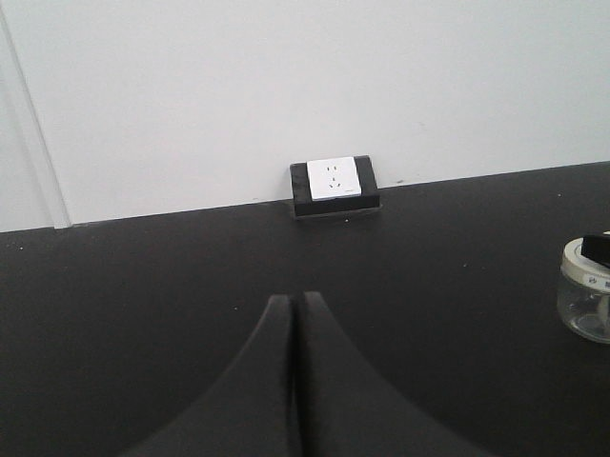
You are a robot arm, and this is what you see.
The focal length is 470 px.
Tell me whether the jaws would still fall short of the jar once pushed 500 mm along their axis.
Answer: no
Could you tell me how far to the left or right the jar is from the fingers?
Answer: 263 mm to the right
